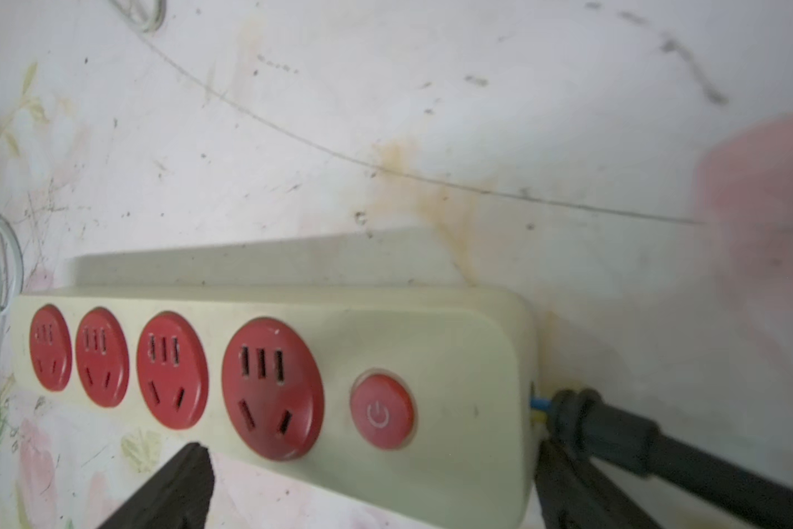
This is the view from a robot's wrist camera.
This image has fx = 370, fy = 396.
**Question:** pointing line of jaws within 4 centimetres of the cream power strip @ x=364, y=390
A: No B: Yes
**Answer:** B

